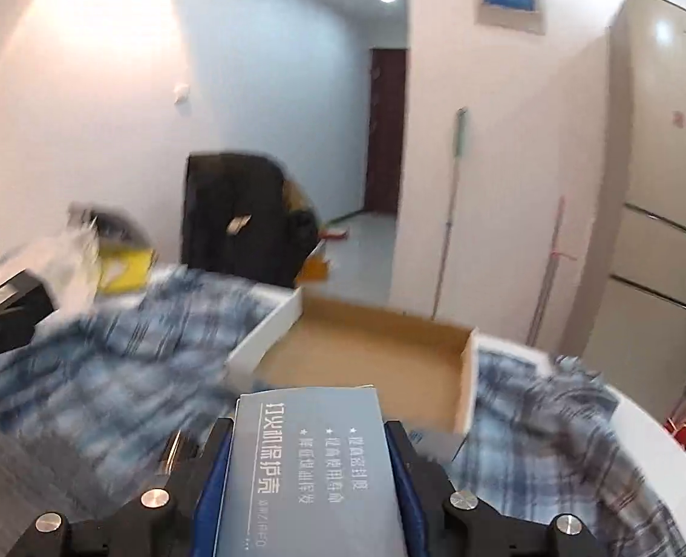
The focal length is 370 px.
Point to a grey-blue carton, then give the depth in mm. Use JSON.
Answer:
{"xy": [310, 474], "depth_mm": 85}

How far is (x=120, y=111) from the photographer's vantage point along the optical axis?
1507mm

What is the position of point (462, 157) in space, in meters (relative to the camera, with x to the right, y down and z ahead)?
(0.549, -0.562, 1.584)

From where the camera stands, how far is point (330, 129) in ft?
11.671

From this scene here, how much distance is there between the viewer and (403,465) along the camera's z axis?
0.087 m

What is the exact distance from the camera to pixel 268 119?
2.655 m

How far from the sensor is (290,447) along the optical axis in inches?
3.66

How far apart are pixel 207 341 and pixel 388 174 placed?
425.3 centimetres

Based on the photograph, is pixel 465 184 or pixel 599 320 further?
pixel 465 184

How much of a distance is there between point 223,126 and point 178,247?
2.834 feet

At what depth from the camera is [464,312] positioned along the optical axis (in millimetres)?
1780

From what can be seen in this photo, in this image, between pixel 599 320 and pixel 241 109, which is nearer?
pixel 599 320

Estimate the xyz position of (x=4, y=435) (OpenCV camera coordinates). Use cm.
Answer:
(-33.6, 14.3, 22.9)

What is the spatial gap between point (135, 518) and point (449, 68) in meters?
1.834

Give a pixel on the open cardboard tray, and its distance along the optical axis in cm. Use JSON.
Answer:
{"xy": [367, 365], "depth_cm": 42.2}

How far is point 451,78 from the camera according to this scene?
1.487 m

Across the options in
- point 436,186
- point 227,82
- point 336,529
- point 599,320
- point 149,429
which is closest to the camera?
point 336,529

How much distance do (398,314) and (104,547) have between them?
43.0cm

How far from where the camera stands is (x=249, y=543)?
6.7 cm
